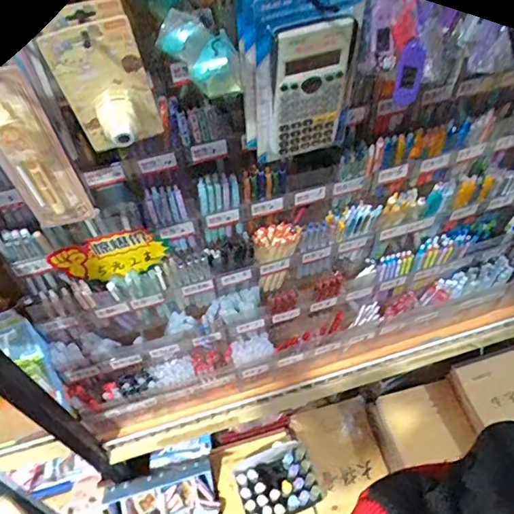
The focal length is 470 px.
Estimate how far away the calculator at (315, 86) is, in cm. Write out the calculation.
Edges: (316, 22), (309, 152)
Real size ≈ 13.0 cm
Size in pixels = √((316 − 309)² + (152 − 22)²) = 130 px
Distance from the camera = focal length × real size / size in pixels = 470 × 13.0 / 130 = 47.0 cm
